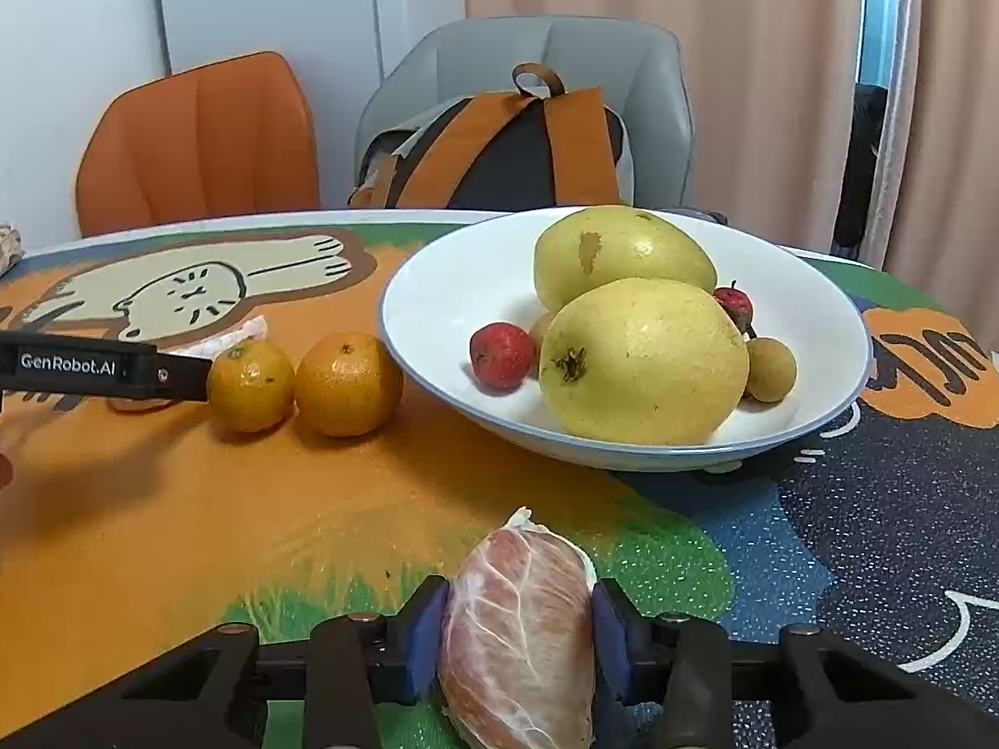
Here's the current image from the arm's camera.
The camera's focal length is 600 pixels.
The real width of the yellow pear at (645,361) is roughly 67 millimeters.
Of the small red fruit at (499,346) and the yellow pear at (645,361), the one nearer the lens is the yellow pear.
